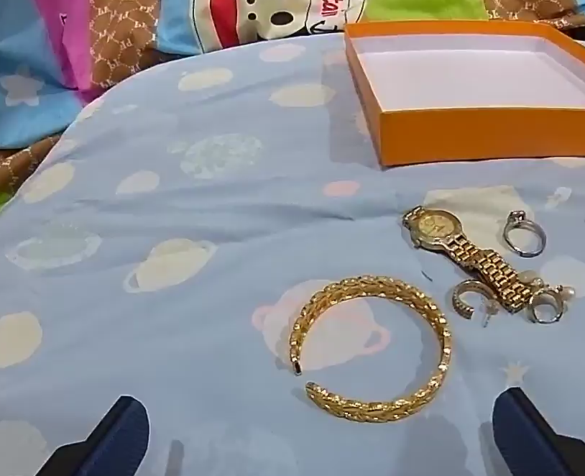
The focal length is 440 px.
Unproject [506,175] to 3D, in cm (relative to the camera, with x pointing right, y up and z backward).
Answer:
(11.3, 3.5, -21.6)

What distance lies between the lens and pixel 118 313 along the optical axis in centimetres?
18.4

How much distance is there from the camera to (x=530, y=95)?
0.948 feet

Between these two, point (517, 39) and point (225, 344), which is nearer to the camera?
point (225, 344)

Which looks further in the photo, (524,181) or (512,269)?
(524,181)

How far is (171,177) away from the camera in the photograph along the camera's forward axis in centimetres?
26.1

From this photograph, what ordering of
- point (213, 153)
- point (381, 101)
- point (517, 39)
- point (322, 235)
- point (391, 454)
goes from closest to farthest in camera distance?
point (391, 454), point (322, 235), point (213, 153), point (381, 101), point (517, 39)

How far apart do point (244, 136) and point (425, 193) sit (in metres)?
0.130

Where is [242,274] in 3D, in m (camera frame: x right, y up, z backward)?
(-0.022, -0.016, -0.191)

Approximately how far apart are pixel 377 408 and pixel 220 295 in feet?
0.272

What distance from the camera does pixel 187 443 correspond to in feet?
0.441

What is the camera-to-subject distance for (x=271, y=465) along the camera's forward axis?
125 millimetres

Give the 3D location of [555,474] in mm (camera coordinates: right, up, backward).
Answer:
(53, -47, -68)

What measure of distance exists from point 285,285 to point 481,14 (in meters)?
0.449

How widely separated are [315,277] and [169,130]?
191 millimetres

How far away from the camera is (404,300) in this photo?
6.53 inches

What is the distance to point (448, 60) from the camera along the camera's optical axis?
35.3cm

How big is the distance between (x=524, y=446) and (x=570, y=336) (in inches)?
2.96

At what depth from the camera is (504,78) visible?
1.039 ft

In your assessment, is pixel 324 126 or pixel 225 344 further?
pixel 324 126

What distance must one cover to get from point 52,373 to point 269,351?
0.317 feet

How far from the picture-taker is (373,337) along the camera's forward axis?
0.156 m

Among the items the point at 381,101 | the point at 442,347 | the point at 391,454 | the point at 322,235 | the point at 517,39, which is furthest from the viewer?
the point at 517,39
